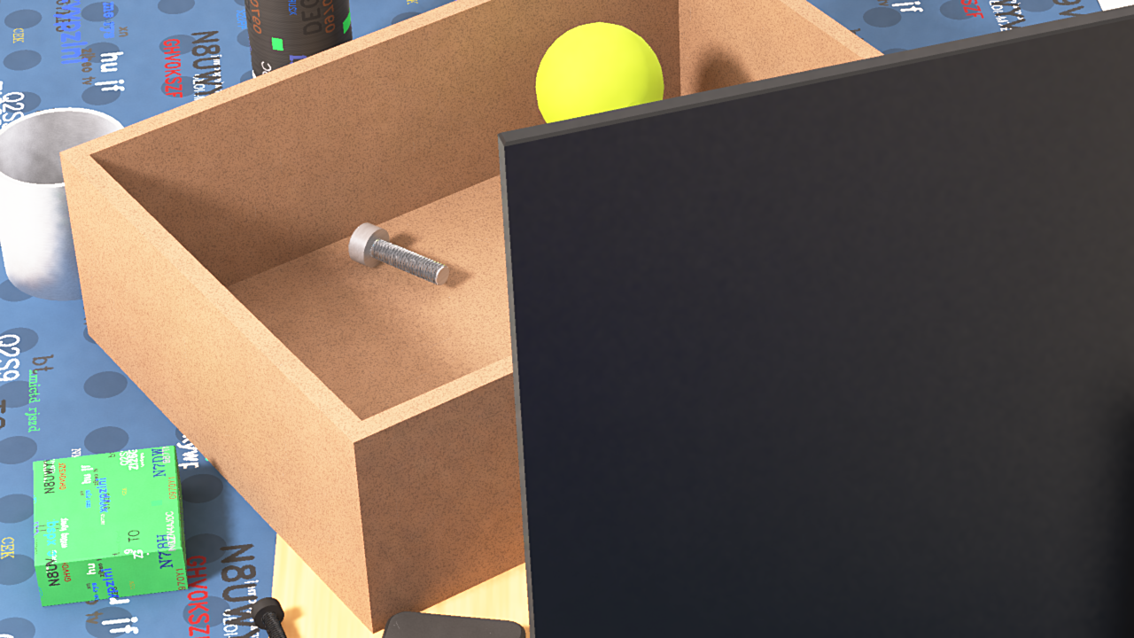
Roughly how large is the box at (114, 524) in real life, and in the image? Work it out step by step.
Actual size ≈ 7.3 cm
Edge pixels: (34, 534), (182, 517)
Size in pixels = √((182 - 34)² + (534 - 517)²) = 149 px
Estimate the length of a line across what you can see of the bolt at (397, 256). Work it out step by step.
Actual size ≈ 6.2 cm
Edge pixels: (350, 237), (448, 278)
Size in pixels = √((448 - 350)² + (278 - 237)²) = 106 px
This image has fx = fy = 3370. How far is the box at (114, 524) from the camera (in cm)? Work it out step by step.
Distance from the camera = focal length × actual size / size in pixels = 3370 × 7.3 / 149 = 165.1 cm
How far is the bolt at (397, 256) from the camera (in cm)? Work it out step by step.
Distance from the camera = focal length × actual size / size in pixels = 3370 × 6.2 / 106 = 197.1 cm
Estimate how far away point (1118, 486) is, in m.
1.306
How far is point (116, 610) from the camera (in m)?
1.662
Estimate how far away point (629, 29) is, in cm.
194.4
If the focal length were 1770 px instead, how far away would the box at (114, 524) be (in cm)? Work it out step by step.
Distance from the camera = focal length × actual size / size in pixels = 1770 × 7.3 / 149 = 86.7 cm
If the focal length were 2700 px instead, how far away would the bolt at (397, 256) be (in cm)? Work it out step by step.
Distance from the camera = focal length × actual size / size in pixels = 2700 × 6.2 / 106 = 157.9 cm
